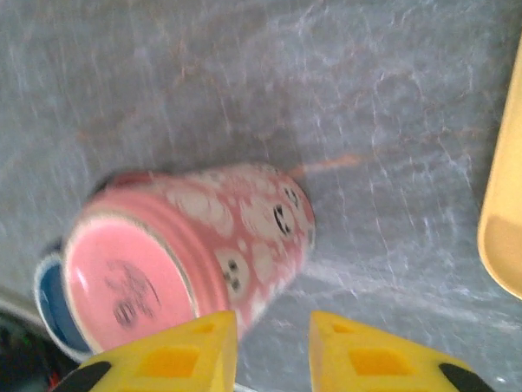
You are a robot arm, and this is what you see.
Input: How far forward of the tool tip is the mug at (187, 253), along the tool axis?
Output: The approach depth from the fingertips to the mug at (187, 253) is about 0.030 meters.
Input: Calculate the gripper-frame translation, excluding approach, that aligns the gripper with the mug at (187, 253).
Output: In the plane at right angles to the fingers, the tool must move to align with the mug at (187, 253) by 0.031 meters left and 0.003 meters up.
